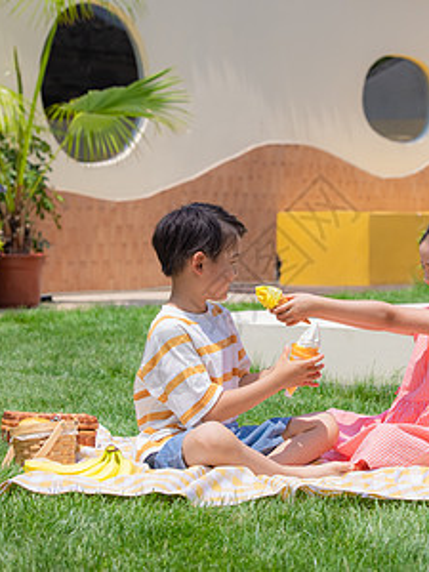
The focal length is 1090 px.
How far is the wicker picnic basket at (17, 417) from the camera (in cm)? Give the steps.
Endpoints: (0, 422), (98, 428)
True size ≈ 34.4 cm
Size in the image = √((98 − 0)² + (428 − 422)²) = 98 px
Distance from the camera = focal length × true size ÷ size in the image = 1090 × 34.4 ÷ 98 = 382.6 cm
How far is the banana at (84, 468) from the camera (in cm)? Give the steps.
Endpoints: (24, 471), (122, 454)
True size ≈ 29.7 cm
Size in the image = √((122 − 24)² + (471 − 454)²) = 99 px
Distance from the camera = focal length × true size ÷ size in the image = 1090 × 29.7 ÷ 99 = 327.0 cm
